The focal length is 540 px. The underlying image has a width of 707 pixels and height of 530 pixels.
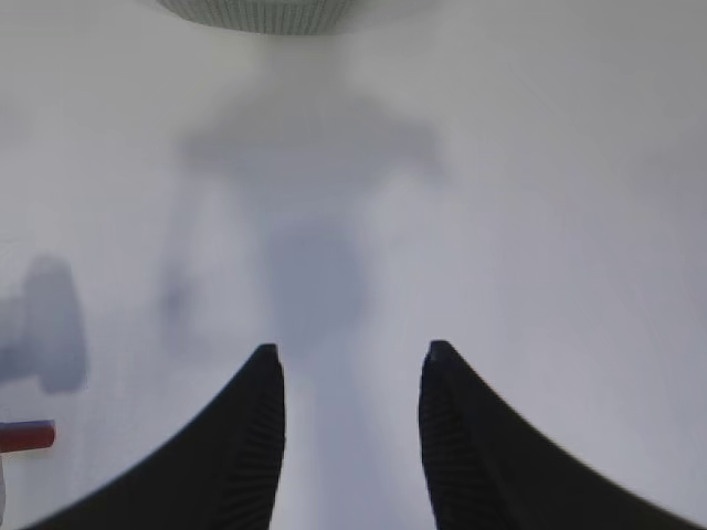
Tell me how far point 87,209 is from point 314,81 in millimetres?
173

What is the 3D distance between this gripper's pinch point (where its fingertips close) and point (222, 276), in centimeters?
25.6

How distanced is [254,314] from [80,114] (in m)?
0.172

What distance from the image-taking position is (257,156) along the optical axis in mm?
371

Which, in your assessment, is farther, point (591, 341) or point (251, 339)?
point (591, 341)

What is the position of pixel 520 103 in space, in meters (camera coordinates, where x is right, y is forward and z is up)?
(0.121, 0.400, 0.104)

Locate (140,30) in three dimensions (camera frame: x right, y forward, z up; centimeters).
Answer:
(-14.3, 36.4, 14.3)

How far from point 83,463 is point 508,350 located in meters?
0.290

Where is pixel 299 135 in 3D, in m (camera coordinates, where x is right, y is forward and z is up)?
(-0.039, 0.376, 0.076)

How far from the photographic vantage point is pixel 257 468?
3.53 inches

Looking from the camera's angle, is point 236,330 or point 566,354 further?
point 566,354

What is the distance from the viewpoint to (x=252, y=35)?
375 millimetres

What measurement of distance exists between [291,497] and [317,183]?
0.210m

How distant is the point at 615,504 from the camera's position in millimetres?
63

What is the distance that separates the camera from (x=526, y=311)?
39.1 cm

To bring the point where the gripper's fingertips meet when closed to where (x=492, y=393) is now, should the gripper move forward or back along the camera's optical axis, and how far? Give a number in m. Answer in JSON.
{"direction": "back", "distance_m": 0.027}

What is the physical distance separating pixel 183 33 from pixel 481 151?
22.2 cm

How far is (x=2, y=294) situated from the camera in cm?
34.2

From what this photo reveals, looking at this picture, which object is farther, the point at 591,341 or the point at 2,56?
the point at 591,341

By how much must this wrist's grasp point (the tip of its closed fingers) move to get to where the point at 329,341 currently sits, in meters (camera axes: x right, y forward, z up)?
(-0.017, 0.248, -0.041)

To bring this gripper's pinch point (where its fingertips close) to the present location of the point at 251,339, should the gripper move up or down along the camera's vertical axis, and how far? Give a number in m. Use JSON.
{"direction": "down", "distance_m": 0.038}

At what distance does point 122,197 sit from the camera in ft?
1.168

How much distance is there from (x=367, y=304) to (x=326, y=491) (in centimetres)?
12.7

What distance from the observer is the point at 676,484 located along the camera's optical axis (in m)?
0.400

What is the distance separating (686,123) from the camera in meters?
0.418
